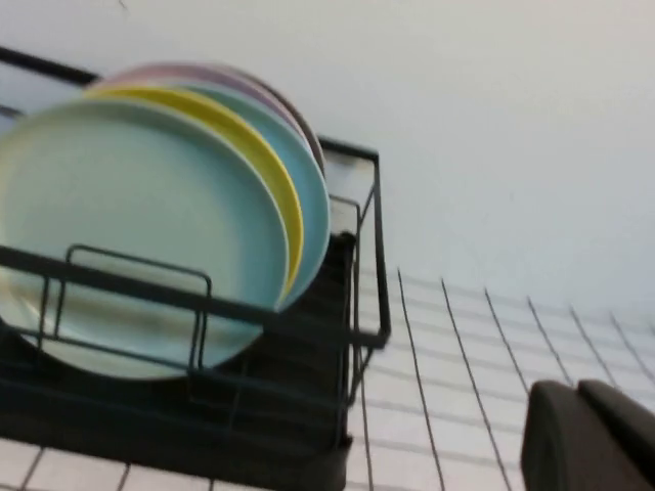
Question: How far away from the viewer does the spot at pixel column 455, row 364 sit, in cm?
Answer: 54.5 cm

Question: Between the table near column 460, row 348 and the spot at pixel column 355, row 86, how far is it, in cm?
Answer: 25.4 cm

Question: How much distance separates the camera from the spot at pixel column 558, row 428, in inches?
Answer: 3.7 in

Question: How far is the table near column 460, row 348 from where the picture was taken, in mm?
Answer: 567 mm

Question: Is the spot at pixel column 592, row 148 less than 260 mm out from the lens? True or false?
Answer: false

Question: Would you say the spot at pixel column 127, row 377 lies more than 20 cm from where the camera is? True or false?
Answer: true

